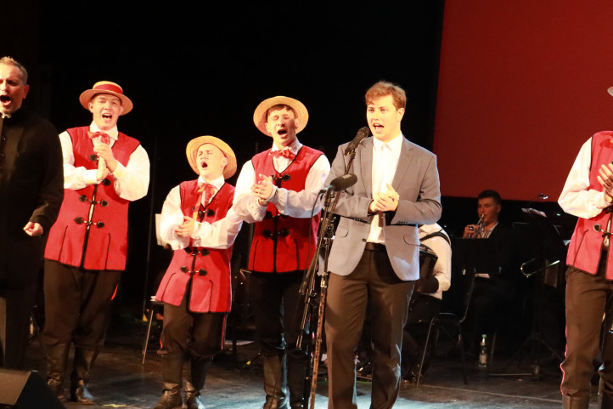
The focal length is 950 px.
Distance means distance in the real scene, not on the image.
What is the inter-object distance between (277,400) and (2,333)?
60.1 inches

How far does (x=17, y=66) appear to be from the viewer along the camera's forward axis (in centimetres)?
454

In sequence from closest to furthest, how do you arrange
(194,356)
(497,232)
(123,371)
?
(194,356) → (123,371) → (497,232)

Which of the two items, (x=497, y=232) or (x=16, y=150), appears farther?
(x=497, y=232)

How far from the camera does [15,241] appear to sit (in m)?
4.49

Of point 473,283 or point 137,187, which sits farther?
point 473,283

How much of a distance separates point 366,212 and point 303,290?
776 mm

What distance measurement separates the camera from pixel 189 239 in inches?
213

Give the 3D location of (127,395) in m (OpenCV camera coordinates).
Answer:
(-1.09, 1.17, 5.81)

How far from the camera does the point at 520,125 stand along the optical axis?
8385 mm

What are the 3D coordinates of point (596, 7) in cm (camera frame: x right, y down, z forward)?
(248, -169, 806)

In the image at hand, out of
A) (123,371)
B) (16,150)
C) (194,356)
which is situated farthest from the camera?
(123,371)

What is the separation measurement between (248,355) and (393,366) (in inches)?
132

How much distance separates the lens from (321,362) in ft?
23.6

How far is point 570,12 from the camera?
817 centimetres

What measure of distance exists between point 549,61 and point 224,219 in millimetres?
4130

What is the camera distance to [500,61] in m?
8.52

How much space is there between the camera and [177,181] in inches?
389

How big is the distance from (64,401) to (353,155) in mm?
2447

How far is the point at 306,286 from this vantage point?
3.97 meters

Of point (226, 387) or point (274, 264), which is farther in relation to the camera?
point (226, 387)

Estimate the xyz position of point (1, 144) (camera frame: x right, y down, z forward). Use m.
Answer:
(-1.42, -0.28, 4.48)

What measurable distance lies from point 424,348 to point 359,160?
259cm
